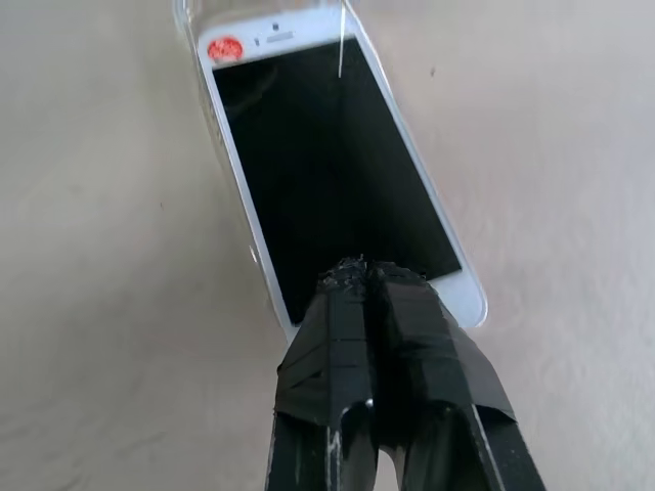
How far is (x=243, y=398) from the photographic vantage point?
0.112 meters

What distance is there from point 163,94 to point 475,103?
10.8 cm

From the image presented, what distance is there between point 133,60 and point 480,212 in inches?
5.04

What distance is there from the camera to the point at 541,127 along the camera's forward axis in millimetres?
142

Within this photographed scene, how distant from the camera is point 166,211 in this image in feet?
0.413

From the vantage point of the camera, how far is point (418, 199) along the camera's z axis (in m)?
0.129

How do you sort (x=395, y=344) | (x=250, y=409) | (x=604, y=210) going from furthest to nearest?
(x=604, y=210), (x=250, y=409), (x=395, y=344)

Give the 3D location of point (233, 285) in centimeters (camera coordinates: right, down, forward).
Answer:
(-2.7, 1.2, 12.1)

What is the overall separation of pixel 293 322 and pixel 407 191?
0.055 meters

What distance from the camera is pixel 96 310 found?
117 mm

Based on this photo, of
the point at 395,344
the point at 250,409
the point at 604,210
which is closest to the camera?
the point at 395,344

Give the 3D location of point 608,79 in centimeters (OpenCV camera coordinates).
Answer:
(10.6, -6.2, 14.9)

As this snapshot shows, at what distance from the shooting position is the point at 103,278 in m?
0.119

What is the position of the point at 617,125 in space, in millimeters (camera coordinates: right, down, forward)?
(106, -43, 144)

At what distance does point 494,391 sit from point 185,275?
0.299 feet

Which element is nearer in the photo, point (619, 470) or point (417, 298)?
point (417, 298)

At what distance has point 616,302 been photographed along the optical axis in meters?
0.127

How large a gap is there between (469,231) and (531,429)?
61mm

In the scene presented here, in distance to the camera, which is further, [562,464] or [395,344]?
[562,464]

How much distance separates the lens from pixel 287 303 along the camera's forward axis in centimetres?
11.7

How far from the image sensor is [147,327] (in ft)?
0.382

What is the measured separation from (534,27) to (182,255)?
15.4 cm
